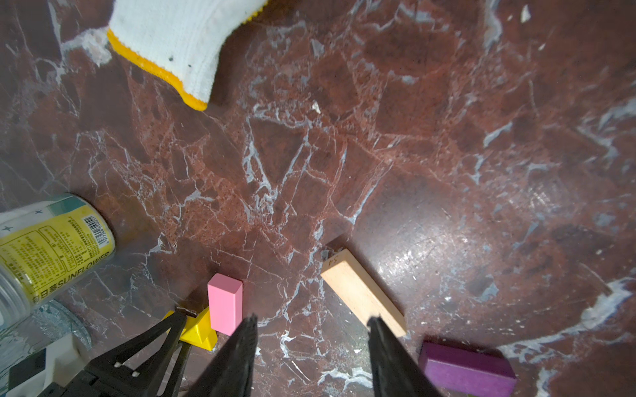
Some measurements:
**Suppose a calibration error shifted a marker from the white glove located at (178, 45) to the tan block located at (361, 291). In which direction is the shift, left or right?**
right

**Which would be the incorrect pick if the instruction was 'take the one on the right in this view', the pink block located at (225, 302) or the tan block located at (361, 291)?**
the pink block

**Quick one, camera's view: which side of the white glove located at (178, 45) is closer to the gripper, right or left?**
right

